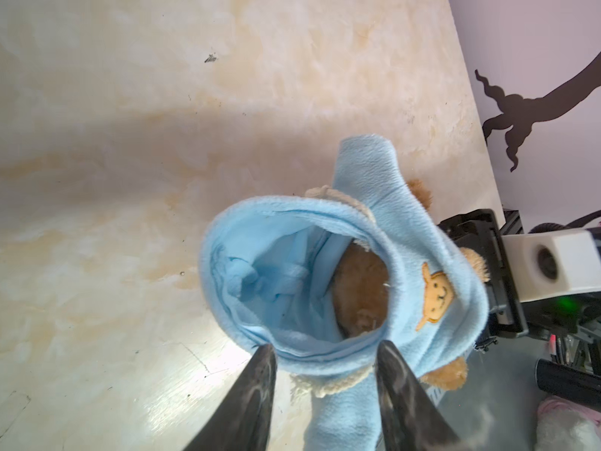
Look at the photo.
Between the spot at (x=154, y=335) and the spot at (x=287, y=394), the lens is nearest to the spot at (x=154, y=335).
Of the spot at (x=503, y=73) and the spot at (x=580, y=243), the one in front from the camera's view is the spot at (x=580, y=243).
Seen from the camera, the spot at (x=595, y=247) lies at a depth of 12.2 cm.
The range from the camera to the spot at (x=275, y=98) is 30.1 cm.
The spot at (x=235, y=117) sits 27.7 cm from the camera.
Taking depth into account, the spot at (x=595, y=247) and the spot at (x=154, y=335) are 31.7 cm apart.
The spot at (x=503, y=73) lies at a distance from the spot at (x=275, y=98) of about 58.8 cm.
